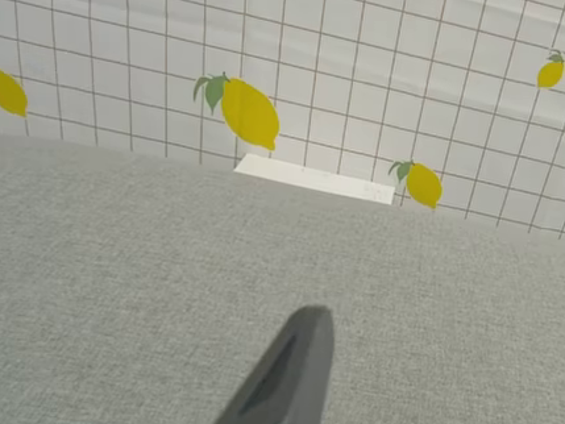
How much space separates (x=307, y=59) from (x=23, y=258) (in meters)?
0.613

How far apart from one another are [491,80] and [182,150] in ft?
1.442

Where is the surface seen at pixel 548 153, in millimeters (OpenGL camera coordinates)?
(361, 86, -844)

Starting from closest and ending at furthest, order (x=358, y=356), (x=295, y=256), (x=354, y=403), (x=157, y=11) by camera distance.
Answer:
1. (x=354, y=403)
2. (x=358, y=356)
3. (x=295, y=256)
4. (x=157, y=11)

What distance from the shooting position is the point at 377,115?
2.897ft

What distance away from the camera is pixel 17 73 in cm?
97.7

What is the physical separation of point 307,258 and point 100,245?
98 millimetres

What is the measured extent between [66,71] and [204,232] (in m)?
0.681

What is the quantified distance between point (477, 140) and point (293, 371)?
82.5cm

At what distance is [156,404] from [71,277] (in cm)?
9.1

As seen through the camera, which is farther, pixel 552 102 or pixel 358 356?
pixel 552 102

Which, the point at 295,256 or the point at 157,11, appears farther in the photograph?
the point at 157,11

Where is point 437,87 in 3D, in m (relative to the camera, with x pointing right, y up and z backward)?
(0.203, 0.166, -0.844)

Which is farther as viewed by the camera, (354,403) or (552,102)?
(552,102)

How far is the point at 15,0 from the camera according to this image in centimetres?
93.0

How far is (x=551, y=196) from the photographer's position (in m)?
0.870

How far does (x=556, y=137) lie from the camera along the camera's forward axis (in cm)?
83.4

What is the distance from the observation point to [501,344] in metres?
0.282

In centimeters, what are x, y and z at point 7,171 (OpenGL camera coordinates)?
(-15.0, 2.1, -40.4)

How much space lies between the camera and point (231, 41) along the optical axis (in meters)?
0.885

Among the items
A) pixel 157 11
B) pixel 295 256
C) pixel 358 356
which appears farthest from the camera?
pixel 157 11

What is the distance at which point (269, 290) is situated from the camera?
12.07 inches

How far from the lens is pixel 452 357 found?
27.1 cm
